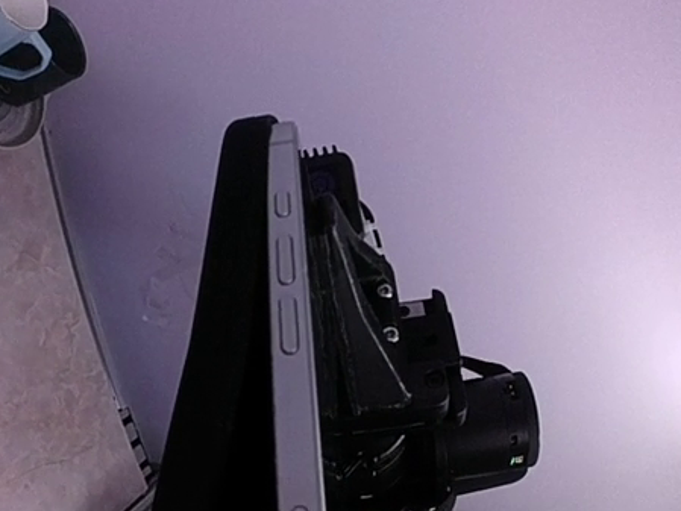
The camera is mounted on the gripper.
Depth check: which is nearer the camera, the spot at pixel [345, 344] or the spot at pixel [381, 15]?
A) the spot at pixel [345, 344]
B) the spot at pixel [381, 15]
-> A)
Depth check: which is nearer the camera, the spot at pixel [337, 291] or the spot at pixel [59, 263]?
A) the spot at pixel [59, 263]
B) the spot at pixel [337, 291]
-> B)
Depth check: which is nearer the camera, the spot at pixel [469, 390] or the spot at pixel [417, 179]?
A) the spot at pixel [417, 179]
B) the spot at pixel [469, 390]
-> B)
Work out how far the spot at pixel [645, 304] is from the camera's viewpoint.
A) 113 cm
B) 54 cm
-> B)
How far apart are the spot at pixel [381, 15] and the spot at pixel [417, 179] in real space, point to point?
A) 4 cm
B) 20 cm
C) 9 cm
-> B)
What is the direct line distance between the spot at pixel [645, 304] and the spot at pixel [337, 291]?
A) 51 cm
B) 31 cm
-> A)
